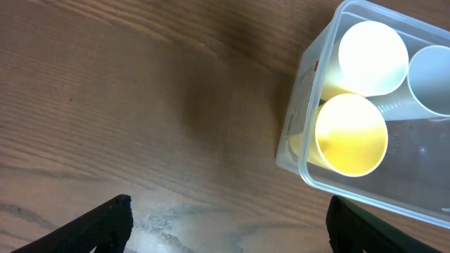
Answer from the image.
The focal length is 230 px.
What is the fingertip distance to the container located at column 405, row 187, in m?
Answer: 0.332
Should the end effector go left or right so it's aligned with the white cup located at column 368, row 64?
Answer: right
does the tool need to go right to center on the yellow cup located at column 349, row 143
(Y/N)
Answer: Y
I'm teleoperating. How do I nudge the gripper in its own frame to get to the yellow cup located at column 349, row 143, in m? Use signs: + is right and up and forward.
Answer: [0.141, -0.060, 0.156]
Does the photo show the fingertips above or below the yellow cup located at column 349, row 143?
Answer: below
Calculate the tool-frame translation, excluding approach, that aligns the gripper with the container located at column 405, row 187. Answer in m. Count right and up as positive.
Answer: [0.246, -0.140]
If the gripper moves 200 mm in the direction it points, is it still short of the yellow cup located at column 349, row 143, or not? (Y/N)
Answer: N
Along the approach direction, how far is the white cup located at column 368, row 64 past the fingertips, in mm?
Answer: 160
